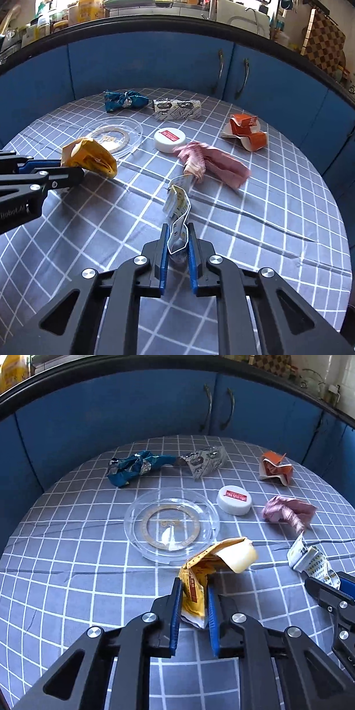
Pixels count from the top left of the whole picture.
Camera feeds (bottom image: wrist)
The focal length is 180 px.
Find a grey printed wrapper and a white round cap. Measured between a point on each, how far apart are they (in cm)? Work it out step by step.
Grey printed wrapper: at (205, 461), depth ≈ 21.8 cm
White round cap: at (235, 499), depth ≈ 18.6 cm
Difference across the image ≈ 6.7 cm
Depth difference = 21.8 − 18.6 = 3.2 cm
Distance = √(difference across the image² + depth difference²) = √(6.7² + 3.2²) = 7.4 cm
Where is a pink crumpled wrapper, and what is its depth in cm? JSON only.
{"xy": [288, 512], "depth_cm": 15.8}
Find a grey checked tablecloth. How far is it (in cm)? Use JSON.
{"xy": [79, 576], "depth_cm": 13.2}
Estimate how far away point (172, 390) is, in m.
0.23
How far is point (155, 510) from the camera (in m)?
0.18
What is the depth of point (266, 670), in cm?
4.6
